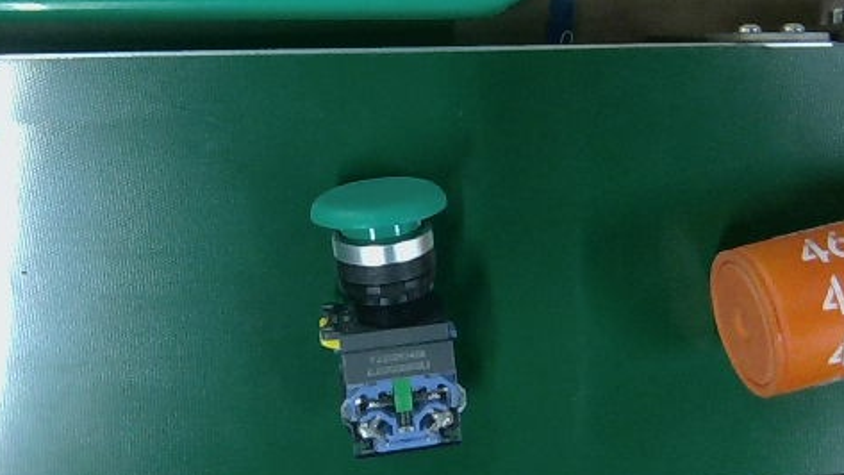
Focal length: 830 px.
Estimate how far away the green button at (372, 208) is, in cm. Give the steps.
Actual span ≈ 3.7 cm
Edges: (313, 208), (443, 208)
Span in pixels = 443 − 313 = 130 px
Depth = focal length × actual span ÷ span in pixels = 830 × 3.7 ÷ 130 = 23.6 cm
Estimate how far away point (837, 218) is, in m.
0.271
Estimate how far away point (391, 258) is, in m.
0.233
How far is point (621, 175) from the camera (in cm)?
25.9
